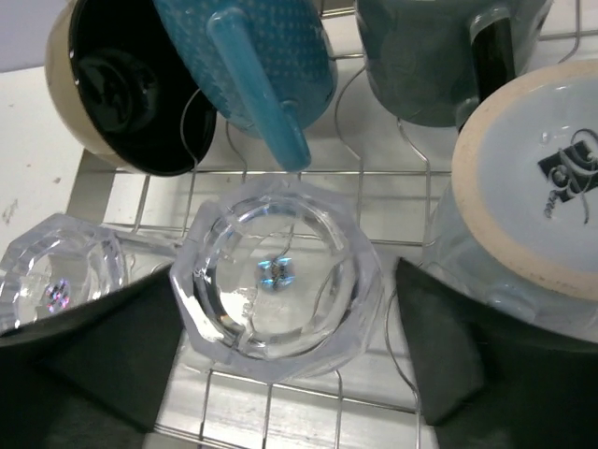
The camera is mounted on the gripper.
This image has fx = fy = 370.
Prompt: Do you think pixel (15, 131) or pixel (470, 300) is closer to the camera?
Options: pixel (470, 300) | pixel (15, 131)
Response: pixel (470, 300)

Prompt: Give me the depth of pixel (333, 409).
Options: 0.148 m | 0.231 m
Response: 0.231 m

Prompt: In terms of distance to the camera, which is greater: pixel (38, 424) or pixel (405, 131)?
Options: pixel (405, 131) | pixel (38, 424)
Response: pixel (405, 131)

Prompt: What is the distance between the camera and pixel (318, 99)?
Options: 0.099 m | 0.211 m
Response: 0.211 m

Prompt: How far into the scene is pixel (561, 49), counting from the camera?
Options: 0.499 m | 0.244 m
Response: 0.244 m

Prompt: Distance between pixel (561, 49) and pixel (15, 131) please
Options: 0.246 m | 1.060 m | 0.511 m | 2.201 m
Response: 0.511 m

